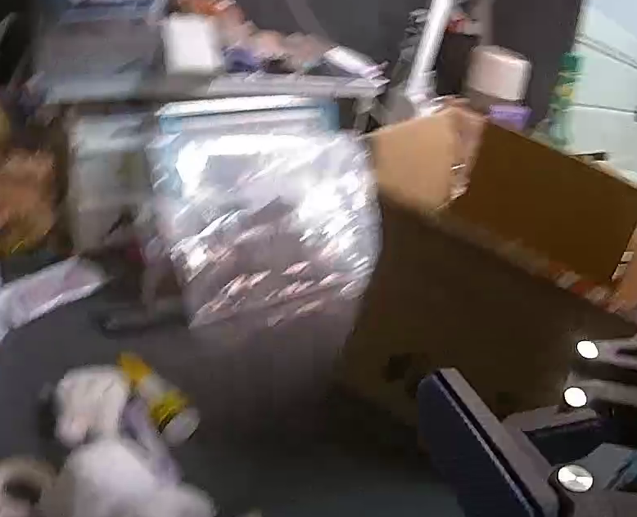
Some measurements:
distance camera the spot at [508, 138]
14.3 in
distance camera the white plush toy at [127, 499]
7.2 in
distance camera the cardboard box at [495, 245]
8.5 in
